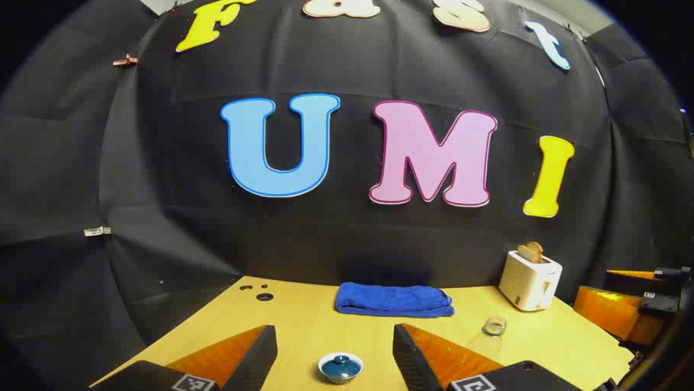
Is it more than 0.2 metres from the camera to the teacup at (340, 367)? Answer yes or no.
Yes
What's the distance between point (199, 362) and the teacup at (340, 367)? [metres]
0.361 metres or so.
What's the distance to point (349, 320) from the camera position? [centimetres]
It's roughly 60.7 centimetres from the lens.
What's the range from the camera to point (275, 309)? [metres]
It's roughly 0.642 metres from the lens.
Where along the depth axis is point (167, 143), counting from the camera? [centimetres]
Looks like 65.7 centimetres.
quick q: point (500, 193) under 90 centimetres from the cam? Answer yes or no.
Yes
